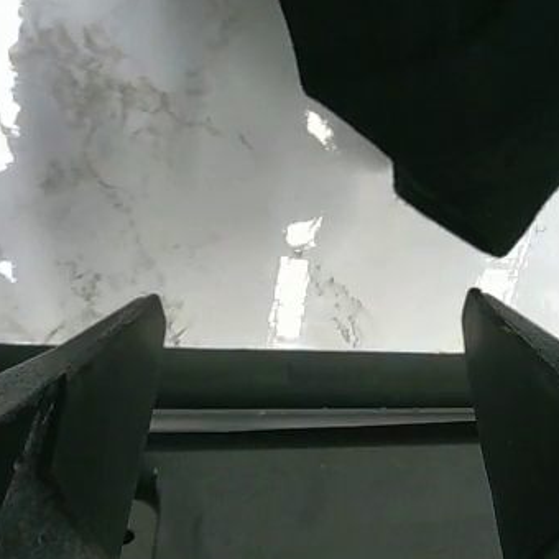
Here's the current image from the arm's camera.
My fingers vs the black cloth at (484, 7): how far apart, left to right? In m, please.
About 0.036 metres to the right.
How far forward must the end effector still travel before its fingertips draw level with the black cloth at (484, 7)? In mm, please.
About 40 millimetres along the axis.
